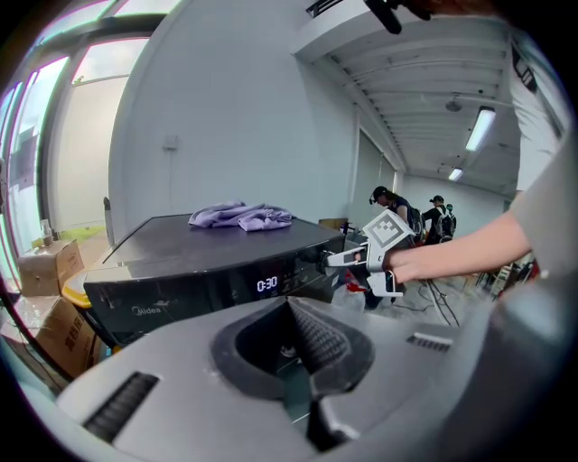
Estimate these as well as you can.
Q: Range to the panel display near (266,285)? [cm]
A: Roughly 22.9 cm from the viewpoint.
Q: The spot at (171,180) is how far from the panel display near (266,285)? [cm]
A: Around 80.7 cm.
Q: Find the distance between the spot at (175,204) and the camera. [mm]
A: The spot at (175,204) sits about 638 mm away.
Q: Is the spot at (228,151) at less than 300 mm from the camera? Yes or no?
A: No
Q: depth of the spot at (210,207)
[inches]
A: Somewhere near 16.1 in.
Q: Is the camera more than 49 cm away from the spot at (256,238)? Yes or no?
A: No
